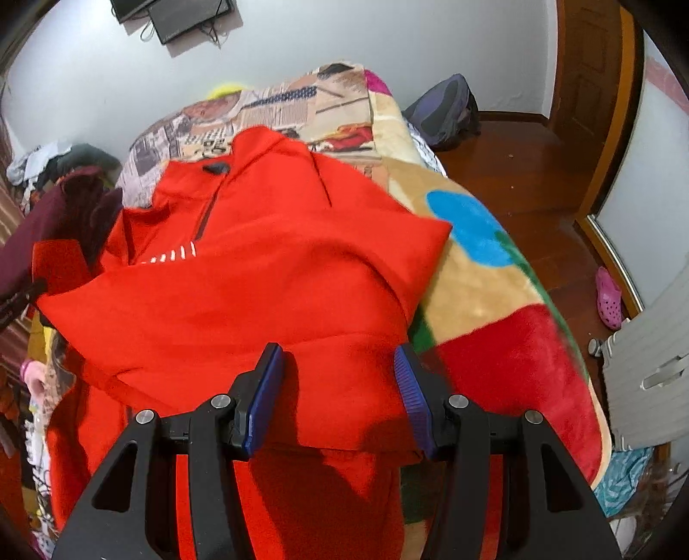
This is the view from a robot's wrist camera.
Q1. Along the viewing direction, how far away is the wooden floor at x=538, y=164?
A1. That's 101.7 centimetres.

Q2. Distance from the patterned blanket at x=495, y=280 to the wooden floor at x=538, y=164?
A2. 145.2 centimetres or so.

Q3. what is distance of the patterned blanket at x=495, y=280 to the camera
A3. Estimated at 17.6 centimetres.

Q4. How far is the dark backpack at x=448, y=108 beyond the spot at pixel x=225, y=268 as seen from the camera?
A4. 83.4 centimetres farther.

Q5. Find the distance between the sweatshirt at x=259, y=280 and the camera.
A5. Its depth is about 16.3 centimetres.

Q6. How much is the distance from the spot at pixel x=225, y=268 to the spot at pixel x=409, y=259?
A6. About 12.6 centimetres apart.

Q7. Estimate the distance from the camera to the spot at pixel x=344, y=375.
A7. Estimated at 11.5 centimetres.

